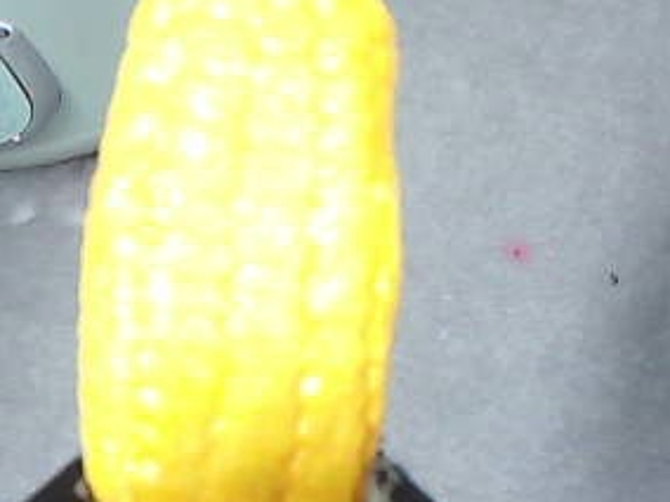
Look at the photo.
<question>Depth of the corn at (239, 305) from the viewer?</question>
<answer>10.9 centimeters</answer>
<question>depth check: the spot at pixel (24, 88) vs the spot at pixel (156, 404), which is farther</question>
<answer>the spot at pixel (24, 88)</answer>
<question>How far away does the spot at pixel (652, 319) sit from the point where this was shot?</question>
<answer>40.5 centimeters</answer>
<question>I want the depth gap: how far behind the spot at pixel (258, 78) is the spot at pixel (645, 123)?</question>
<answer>33.0 centimeters</answer>
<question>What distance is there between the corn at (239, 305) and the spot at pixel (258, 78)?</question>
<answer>2.4 centimeters</answer>
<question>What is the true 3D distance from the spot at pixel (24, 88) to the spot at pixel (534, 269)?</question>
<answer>20.2 centimeters</answer>
